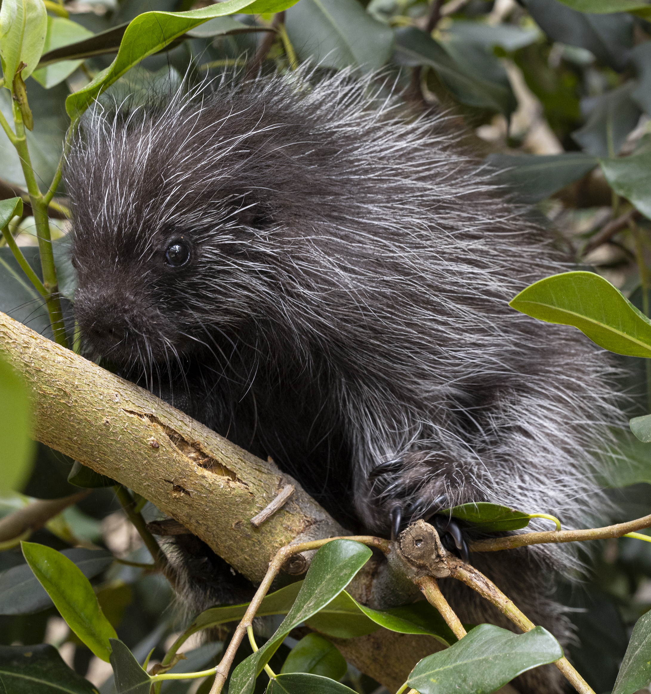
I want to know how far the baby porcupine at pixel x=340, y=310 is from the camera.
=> 46.7 centimetres
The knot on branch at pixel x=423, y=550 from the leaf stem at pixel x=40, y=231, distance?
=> 19.6 centimetres
